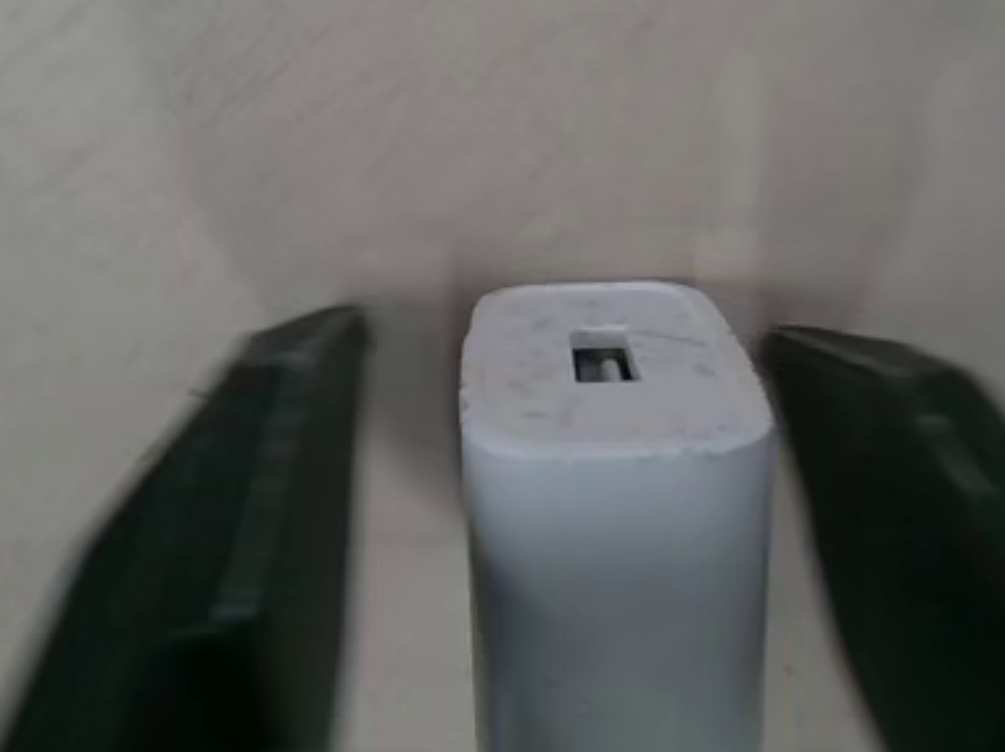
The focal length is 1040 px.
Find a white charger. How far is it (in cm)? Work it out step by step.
Location: (618, 418)
Edge pixels: (473, 567), (766, 567)
Size in the image = 766 - 473 = 293 px
Real size ≈ 2.3 cm
Depth = focal length * real size / size in the image = 1040 * 2.3 / 293 = 8.2 cm
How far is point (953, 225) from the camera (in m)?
0.103
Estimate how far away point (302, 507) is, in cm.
7.4
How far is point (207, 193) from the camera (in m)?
0.103
